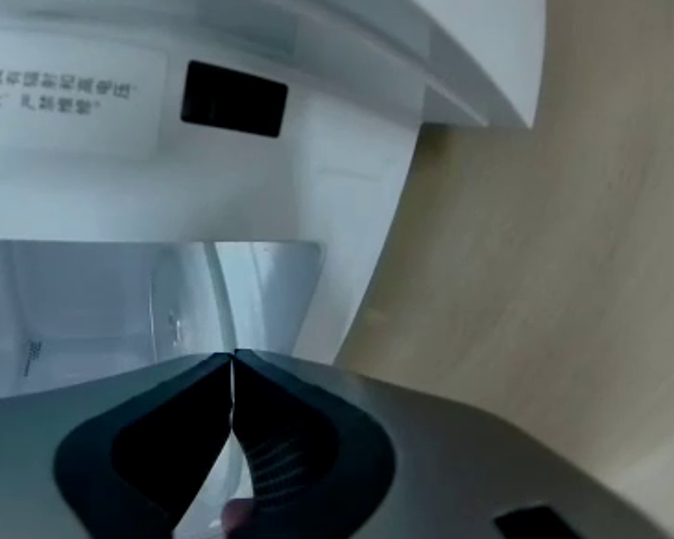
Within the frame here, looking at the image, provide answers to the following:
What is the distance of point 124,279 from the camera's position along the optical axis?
0.257 meters

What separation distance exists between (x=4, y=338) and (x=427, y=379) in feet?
1.236

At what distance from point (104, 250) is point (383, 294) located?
28.5 cm

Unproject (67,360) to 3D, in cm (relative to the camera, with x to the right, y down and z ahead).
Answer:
(-31.8, 13.6, 23.8)

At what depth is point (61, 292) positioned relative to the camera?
216 millimetres

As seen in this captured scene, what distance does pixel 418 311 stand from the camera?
0.394 ft

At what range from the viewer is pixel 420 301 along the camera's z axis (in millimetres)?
119

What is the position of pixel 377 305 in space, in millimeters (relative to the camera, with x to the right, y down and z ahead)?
(19, 16, 134)

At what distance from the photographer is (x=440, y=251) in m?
0.112

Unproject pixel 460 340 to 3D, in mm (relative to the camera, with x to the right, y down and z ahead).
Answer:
(47, 27, 109)

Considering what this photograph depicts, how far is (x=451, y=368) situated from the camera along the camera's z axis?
111 mm

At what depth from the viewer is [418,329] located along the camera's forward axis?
121mm

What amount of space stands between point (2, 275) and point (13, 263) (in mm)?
20

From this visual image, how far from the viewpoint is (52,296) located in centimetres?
20.9

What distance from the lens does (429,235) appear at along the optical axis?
115mm
